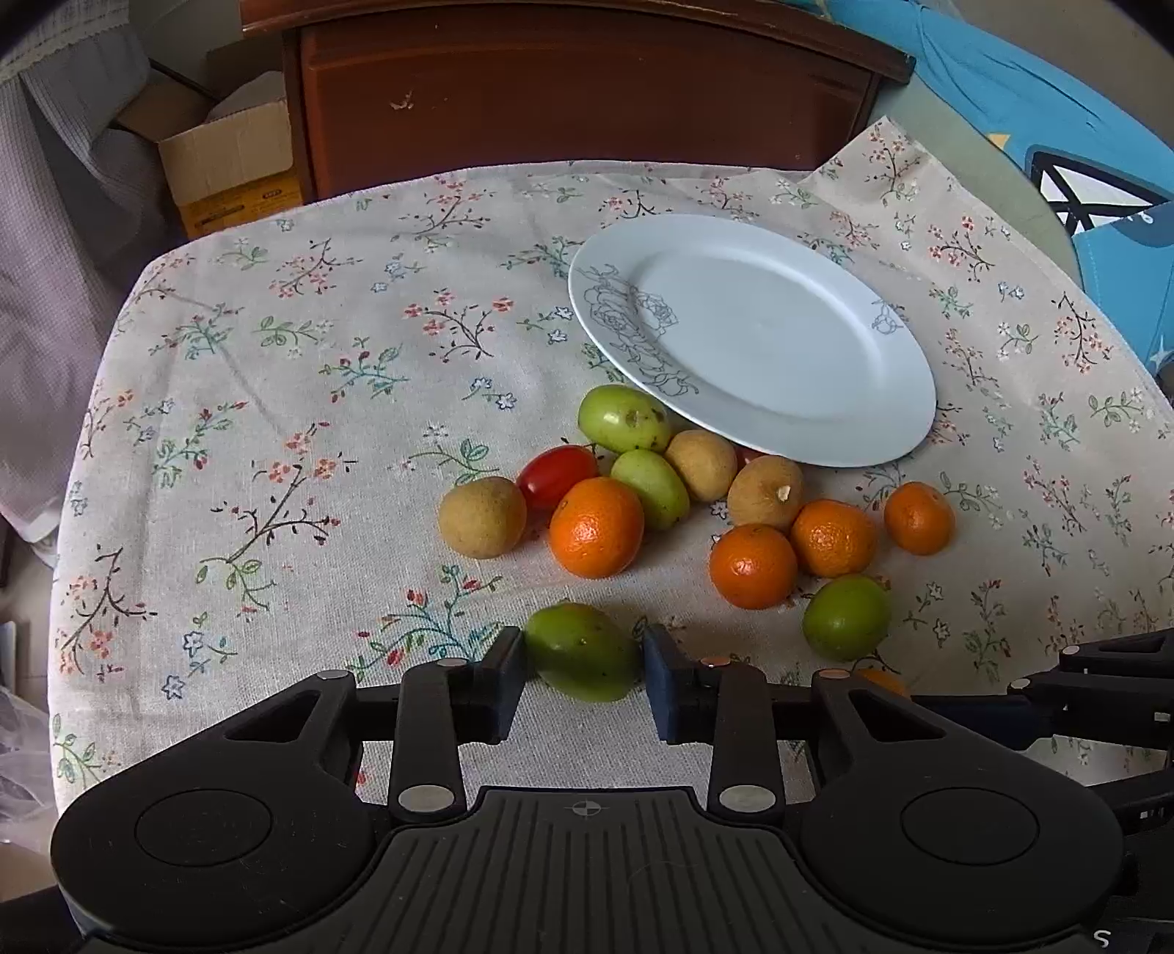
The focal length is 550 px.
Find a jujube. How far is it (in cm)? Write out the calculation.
Position in the image: (584, 652)
Edges: (533, 613), (628, 692)
Size in pixels = sqrt((628 - 533)**2 + (692 - 613)**2) = 124 px
Physical size ~ 3.6 cm
Distance = focal length * physical size / size in pixels = 550 * 3.6 / 124 = 16.0 cm
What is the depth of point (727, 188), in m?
0.38
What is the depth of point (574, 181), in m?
0.33
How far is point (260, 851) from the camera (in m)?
0.04
